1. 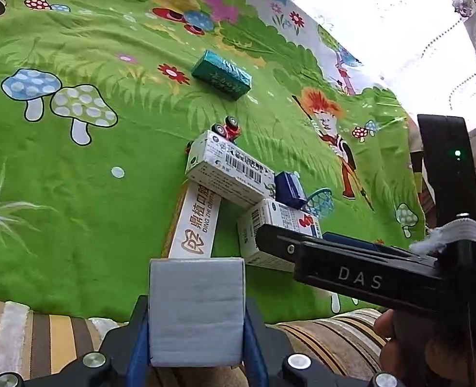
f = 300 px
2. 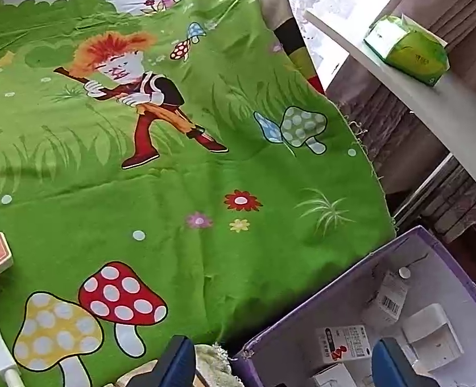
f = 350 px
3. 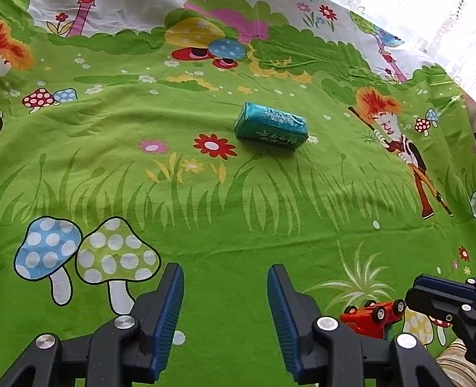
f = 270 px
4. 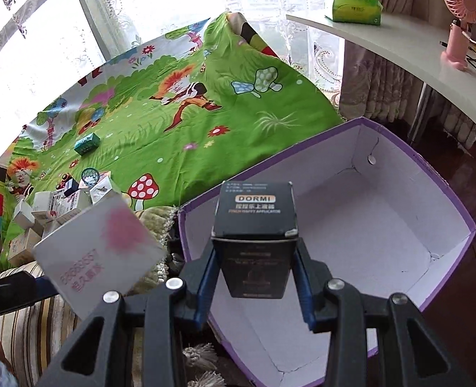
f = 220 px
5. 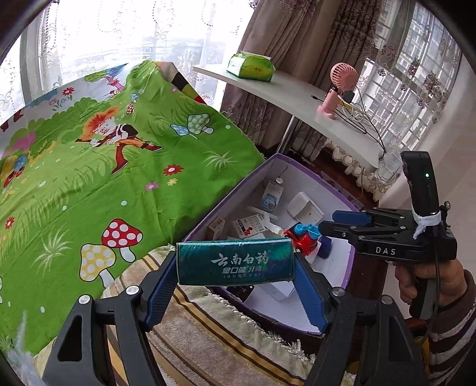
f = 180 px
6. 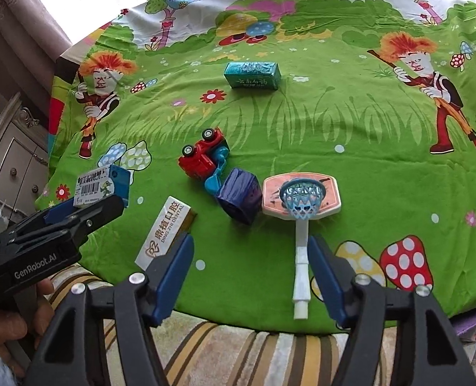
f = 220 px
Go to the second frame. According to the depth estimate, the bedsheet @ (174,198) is twelve inches from the camera.
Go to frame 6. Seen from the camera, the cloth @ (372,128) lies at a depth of eight inches.
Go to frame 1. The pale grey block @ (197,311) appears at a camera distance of four inches.
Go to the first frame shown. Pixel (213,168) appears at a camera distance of eight inches.
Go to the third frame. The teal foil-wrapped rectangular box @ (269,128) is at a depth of ten inches.
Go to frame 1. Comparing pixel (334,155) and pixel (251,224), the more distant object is pixel (334,155).
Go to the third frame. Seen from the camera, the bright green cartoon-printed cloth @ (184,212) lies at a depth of eight inches.
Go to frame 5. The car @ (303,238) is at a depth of ten inches.
